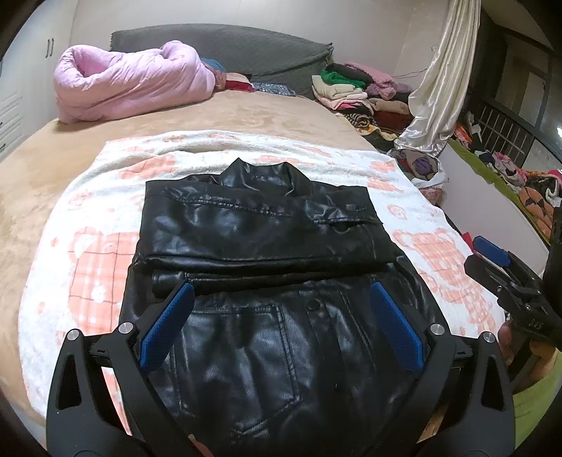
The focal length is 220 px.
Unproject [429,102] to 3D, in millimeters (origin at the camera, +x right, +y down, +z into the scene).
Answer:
(1359, -1102, 1390)

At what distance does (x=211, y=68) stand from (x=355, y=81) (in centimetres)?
113.1

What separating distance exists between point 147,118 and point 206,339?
2.836 feet

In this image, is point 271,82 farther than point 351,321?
Yes

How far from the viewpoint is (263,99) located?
4.103 feet

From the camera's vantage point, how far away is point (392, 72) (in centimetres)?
186.8

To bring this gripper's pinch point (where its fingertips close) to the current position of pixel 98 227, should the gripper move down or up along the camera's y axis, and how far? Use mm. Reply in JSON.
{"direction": "up", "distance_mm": 29}

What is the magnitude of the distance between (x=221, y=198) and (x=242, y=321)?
192mm

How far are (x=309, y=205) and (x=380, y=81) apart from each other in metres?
1.694

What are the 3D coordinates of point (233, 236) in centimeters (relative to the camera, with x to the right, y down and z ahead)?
(-6.3, 1.6, 28.6)

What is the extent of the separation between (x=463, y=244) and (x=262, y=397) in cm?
67.2

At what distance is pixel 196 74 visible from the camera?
2.679 feet

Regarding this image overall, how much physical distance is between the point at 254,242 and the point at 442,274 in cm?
40.3

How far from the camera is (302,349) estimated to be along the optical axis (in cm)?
21.1

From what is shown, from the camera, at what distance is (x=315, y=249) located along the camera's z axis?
30.4 cm

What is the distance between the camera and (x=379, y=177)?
2.120ft

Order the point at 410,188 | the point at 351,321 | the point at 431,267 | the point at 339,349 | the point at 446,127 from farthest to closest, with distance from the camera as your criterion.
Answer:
the point at 446,127
the point at 410,188
the point at 431,267
the point at 351,321
the point at 339,349

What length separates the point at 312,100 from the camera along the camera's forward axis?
1643mm

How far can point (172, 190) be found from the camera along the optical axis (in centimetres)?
32.1

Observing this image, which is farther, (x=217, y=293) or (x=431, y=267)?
(x=431, y=267)

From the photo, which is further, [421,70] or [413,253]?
[421,70]

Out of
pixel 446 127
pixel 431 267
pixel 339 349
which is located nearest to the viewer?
pixel 339 349

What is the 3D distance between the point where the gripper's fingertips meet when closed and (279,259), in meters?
0.144

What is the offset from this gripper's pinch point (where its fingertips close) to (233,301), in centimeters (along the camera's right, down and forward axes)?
(-5.5, 5.6, 10.8)

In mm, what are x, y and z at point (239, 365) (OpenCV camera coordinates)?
(-42, 146, 186)

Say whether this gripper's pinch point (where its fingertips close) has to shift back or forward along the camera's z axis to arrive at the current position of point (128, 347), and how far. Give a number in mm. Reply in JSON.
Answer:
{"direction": "back", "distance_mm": 78}

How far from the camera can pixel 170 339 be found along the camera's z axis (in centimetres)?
7.7
